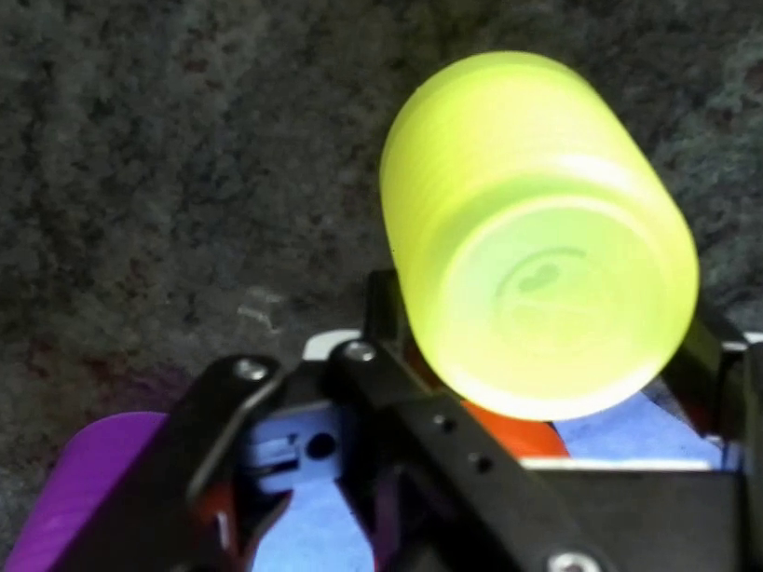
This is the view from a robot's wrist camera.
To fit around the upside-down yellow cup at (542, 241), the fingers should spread 5.5 centimeters.
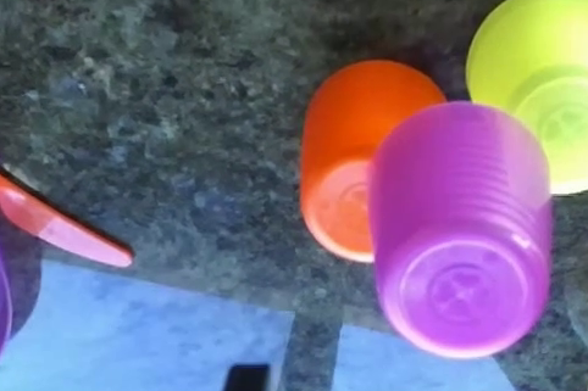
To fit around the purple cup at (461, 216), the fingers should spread 6.3 centimeters.
